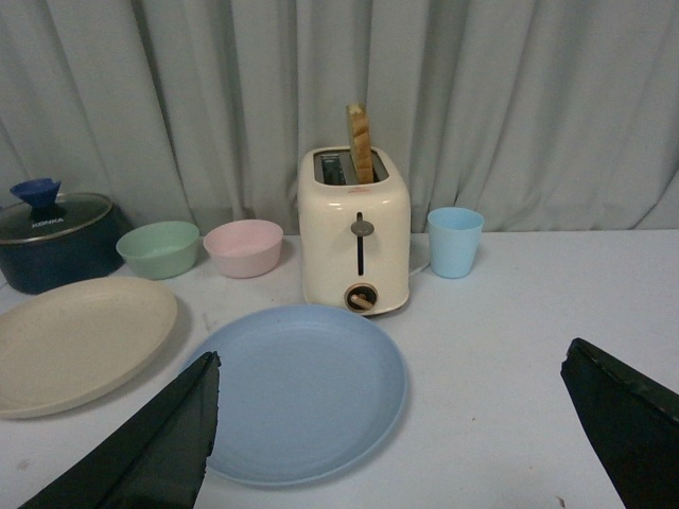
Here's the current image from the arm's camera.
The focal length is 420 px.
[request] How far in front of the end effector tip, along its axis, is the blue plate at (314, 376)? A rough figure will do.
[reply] Looking down the gripper's axis, the fingertips are behind the blue plate at (314, 376) by 24 centimetres.
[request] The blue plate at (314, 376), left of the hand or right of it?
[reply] In the photo, the blue plate at (314, 376) is found to the left of the gripper.
